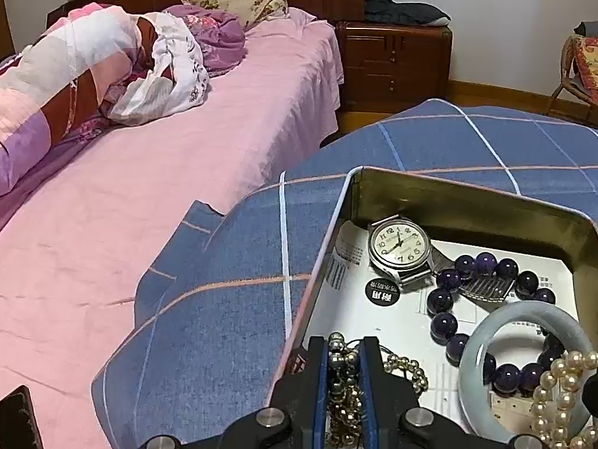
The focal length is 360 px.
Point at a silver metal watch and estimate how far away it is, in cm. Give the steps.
Position in the image: (398, 244)
Endpoints: (370, 261), (429, 238)
Span in pixels = √((429 − 370)² + (261 − 238)²) = 63 px
Real span ≈ 3.6 cm
Depth = focal length × real span / span in pixels = 360 × 3.6 / 63 = 20.6 cm
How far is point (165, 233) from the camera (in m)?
0.440
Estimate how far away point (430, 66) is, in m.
1.442
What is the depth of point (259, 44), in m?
1.156
